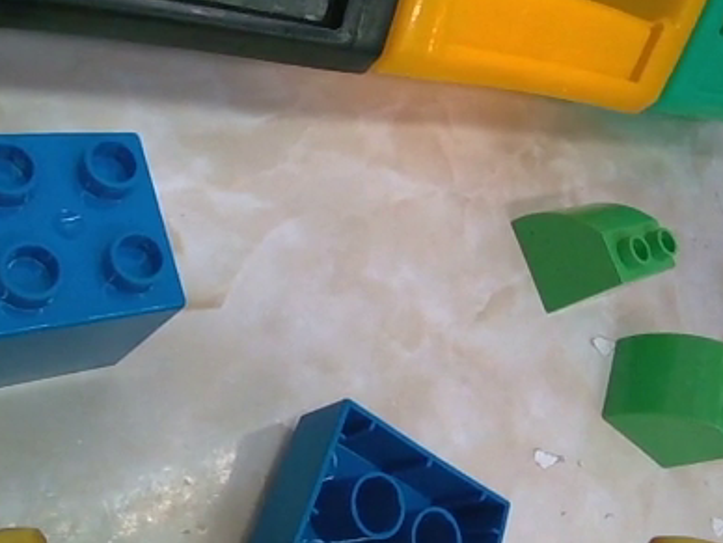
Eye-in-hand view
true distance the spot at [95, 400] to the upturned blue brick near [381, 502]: 2.4in.
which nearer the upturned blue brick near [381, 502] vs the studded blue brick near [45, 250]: The studded blue brick.
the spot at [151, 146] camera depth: 6.7in.
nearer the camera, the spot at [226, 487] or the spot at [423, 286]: The spot at [226, 487].
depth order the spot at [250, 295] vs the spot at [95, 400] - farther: The spot at [250, 295].
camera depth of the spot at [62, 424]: 5.4in.
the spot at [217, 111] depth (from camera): 7.3in.
